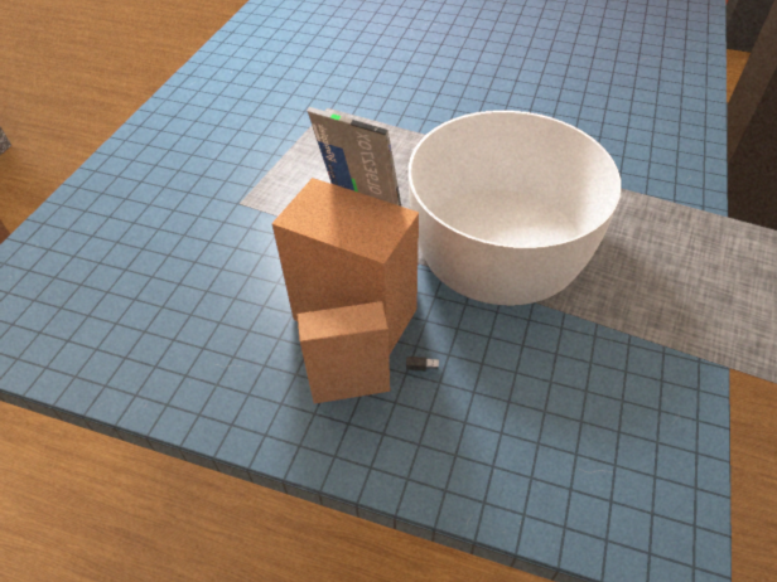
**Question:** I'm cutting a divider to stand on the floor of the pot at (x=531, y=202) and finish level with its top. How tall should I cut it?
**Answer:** About 4 inches

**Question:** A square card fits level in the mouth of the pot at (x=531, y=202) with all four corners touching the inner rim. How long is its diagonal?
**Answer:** About 8 inches

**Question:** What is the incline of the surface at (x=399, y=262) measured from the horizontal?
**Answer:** About 90 deg

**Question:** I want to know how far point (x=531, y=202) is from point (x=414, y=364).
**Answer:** About 11 inches

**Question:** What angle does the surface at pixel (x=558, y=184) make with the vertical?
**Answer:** About 13 deg

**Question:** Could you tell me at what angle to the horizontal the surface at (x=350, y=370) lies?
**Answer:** About 90 deg

